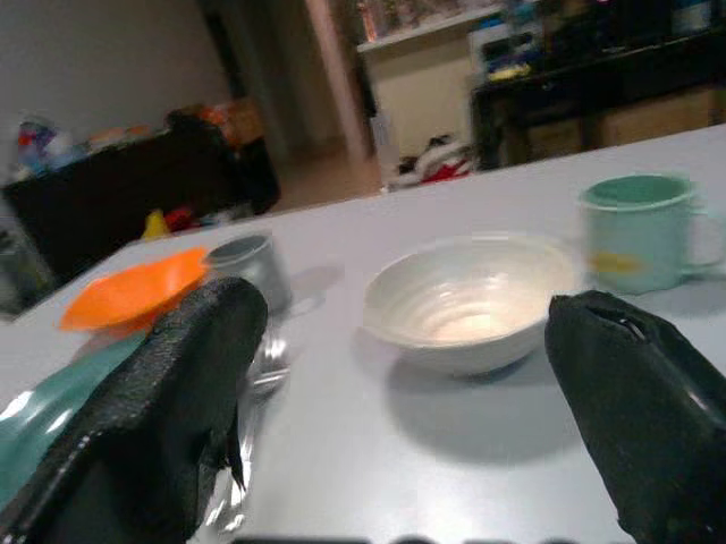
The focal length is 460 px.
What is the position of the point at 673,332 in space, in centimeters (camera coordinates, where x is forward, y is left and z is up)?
(7.2, -4.7, -0.9)

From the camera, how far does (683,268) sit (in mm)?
392

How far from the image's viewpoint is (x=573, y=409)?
9.0 centimetres

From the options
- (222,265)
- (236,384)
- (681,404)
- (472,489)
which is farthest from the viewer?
(222,265)

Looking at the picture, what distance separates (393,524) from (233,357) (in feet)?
0.775

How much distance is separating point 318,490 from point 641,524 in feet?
0.900

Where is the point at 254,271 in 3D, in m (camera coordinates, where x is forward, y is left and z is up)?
(0.500, 0.123, 0.005)

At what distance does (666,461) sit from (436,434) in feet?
0.905

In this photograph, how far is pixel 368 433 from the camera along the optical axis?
1.127 ft

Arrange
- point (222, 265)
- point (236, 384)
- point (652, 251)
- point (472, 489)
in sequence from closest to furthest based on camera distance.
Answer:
point (236, 384)
point (472, 489)
point (652, 251)
point (222, 265)

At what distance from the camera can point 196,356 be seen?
0.069 m

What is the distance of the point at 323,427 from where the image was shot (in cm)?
35.9

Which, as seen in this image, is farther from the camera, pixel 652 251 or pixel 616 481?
pixel 652 251

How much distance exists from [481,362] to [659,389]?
0.264m

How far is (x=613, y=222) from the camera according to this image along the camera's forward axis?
37.7 cm

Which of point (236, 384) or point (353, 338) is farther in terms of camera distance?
point (353, 338)

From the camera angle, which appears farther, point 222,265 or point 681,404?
point 222,265

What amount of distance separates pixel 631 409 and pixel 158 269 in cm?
64.8

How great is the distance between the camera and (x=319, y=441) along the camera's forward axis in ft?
1.144

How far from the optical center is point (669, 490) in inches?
2.51

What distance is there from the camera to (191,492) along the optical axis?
6.9 centimetres

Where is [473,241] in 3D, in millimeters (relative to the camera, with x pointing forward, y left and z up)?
(416, -95, 31)
